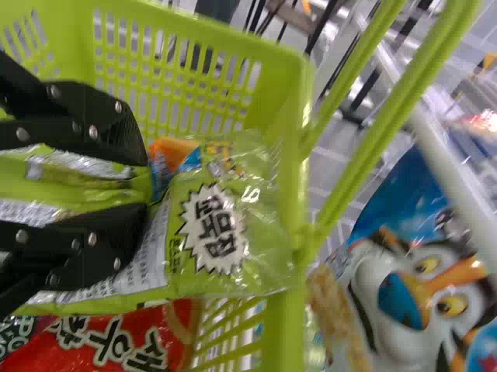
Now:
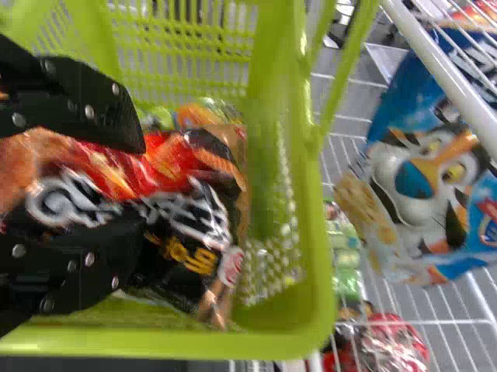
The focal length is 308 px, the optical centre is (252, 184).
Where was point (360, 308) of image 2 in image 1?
out of view
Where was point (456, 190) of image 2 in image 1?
[453, 331]
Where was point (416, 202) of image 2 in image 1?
[401, 331]
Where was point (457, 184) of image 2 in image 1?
[455, 321]
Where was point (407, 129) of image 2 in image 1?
[400, 233]
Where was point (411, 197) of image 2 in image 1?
[395, 322]
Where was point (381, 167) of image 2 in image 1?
[364, 271]
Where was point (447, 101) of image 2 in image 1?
[454, 213]
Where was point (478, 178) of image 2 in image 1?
[483, 323]
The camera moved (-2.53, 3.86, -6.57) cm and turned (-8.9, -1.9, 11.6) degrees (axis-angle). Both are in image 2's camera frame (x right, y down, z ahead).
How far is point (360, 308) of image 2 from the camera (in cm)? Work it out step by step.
Same point in image 1: out of view, so can't triangulate
Depth by eye ≈ 59.1 cm
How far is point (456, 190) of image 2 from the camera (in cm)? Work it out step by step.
Same point in image 1: (453, 331)
Lens distortion: small
Without the rotation = (453, 331) rotated by (8.9, 1.9, -11.6) degrees = (478, 237)
Disparity in y = 237 - 190 = 47 px
Pixels from centre = 237 - 184 = 53 px
Depth = (focal length × move down - pixels from centre × move ahead) / disparity = (308 × 3.86 - 53 × (-6.57)) / 47 = (1188.88 - (-348.21)) / 47 = 1537.09 / 47 = 32.7 cm
